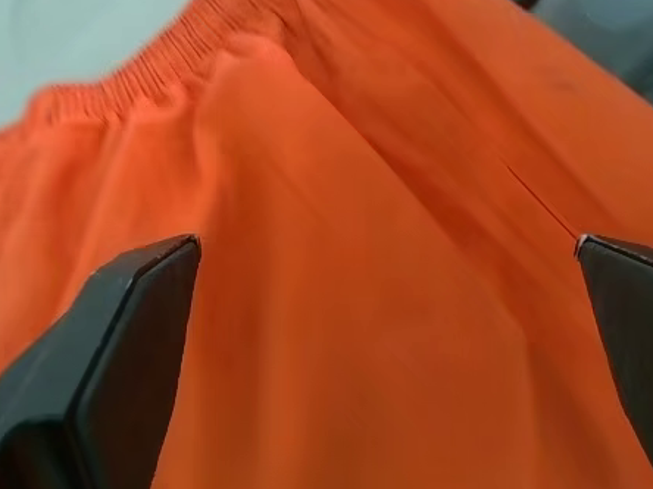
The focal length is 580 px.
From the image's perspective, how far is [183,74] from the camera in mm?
210

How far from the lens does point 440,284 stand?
142mm

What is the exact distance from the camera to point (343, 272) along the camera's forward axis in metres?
0.151

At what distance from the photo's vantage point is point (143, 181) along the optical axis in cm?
17.5

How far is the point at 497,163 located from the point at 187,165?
90mm

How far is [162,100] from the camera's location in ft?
0.683

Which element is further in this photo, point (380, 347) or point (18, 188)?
point (18, 188)

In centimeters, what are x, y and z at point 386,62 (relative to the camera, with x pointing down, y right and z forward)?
(-5.8, 1.9, 18.0)

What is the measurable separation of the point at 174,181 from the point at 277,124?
0.118 feet

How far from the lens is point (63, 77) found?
24.1cm

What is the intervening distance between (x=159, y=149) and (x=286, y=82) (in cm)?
5.1

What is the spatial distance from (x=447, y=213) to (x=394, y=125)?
0.033 metres

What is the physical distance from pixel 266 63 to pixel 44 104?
99 mm

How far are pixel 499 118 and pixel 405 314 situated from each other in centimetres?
6.6

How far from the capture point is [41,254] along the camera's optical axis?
0.180m

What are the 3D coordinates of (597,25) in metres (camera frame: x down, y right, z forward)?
(-0.134, 0.165, 0.344)

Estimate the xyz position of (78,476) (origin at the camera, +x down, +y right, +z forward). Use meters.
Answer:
(0.026, -0.027, 0.064)

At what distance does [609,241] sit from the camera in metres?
0.097

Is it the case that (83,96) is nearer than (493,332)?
No

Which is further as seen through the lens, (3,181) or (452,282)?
(3,181)

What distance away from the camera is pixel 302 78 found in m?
0.186
